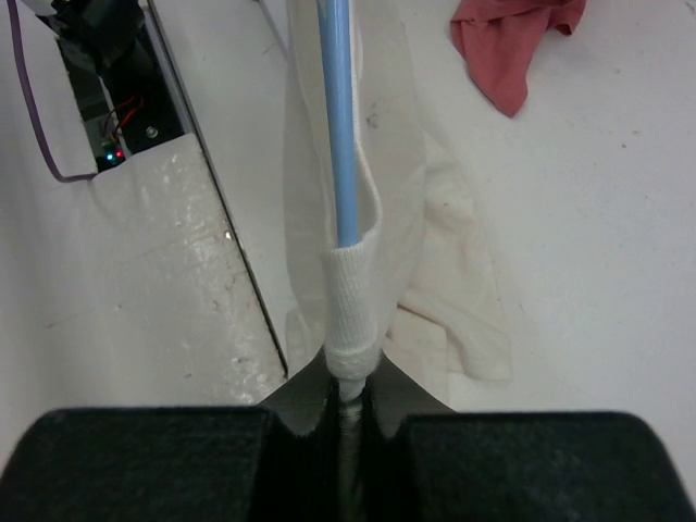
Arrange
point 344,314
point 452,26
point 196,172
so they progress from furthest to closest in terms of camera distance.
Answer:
point 452,26 > point 196,172 > point 344,314

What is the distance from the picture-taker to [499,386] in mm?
480

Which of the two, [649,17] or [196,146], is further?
[649,17]

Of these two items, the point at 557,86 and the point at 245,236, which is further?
the point at 557,86

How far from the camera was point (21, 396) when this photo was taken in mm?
468

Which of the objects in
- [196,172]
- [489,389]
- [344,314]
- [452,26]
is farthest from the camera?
[452,26]

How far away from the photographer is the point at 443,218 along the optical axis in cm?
50.9

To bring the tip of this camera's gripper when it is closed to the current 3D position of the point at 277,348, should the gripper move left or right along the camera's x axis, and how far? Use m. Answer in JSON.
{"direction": "left", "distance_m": 0.089}

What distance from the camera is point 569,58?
0.566 m

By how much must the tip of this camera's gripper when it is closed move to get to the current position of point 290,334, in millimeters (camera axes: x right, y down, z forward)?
(-74, 58, 340)

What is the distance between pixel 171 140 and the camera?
53.1cm

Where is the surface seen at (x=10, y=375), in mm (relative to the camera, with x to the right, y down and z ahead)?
(-387, 121, 473)

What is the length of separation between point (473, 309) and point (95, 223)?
1.517 ft

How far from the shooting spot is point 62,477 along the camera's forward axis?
0.099ft

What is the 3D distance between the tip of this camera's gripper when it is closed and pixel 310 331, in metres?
0.348

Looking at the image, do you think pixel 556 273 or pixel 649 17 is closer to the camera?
pixel 556 273

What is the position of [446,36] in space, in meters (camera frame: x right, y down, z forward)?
(0.121, -0.311, 0.571)

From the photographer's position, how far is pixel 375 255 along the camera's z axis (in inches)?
3.75

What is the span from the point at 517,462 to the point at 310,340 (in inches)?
18.35

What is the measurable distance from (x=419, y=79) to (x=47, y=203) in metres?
0.490

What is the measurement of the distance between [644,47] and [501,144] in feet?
0.821

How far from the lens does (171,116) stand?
1.756ft

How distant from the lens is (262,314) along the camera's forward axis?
49.2 cm

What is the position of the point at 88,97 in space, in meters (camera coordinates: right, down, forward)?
(-0.345, -0.219, 0.544)

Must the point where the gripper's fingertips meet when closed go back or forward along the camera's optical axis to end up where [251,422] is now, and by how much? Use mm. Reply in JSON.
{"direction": "back", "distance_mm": 115}

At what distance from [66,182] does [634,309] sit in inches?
26.26

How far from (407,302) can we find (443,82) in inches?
11.64
